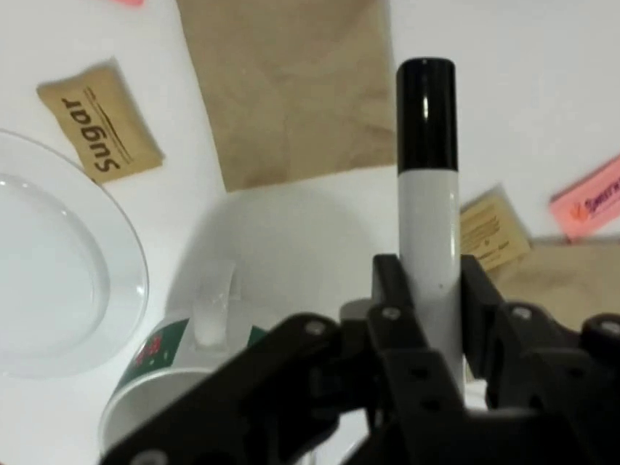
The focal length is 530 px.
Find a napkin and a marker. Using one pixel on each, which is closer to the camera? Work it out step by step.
Napkin: at (293, 77), depth: about 28.7 cm
Marker: at (429, 213), depth: about 15.2 cm
Depths: 15.2 < 28.7
Answer: marker
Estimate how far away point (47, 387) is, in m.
0.398
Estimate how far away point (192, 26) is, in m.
0.278
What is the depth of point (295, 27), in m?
0.276
